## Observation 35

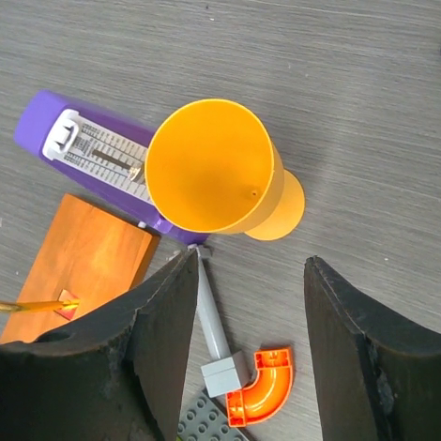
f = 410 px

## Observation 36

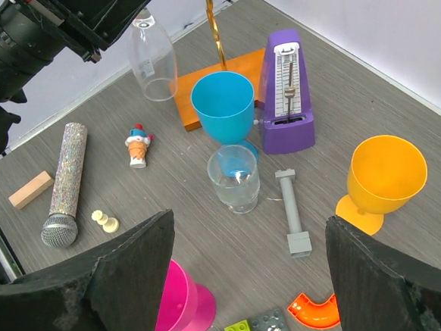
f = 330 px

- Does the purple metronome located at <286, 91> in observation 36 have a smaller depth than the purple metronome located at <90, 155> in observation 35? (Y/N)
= N.
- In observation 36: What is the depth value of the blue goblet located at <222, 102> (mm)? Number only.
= 491
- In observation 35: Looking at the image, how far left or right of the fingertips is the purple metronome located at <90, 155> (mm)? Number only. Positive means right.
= -107
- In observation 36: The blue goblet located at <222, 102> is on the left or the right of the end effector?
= left
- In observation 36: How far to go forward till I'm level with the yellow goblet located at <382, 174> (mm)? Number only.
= 206
